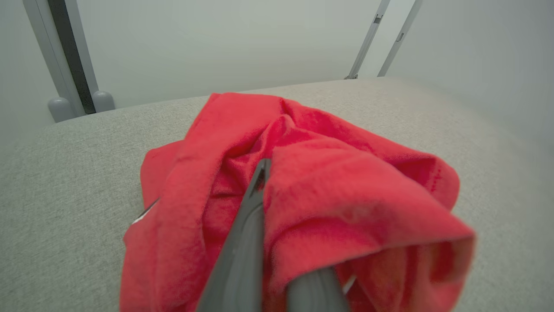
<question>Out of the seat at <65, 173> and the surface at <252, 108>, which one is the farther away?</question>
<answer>seat at <65, 173></answer>
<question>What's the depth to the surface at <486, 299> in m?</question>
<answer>0.153</answer>
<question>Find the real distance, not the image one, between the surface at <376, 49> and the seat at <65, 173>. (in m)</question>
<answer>1.171</answer>
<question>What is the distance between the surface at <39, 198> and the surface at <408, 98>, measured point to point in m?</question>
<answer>0.606</answer>
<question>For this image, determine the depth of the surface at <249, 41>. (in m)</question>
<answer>0.625</answer>
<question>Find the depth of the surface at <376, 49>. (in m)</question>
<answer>0.986</answer>
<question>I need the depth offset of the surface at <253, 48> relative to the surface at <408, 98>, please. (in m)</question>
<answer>0.178</answer>
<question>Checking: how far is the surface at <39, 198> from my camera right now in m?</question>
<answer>0.157</answer>
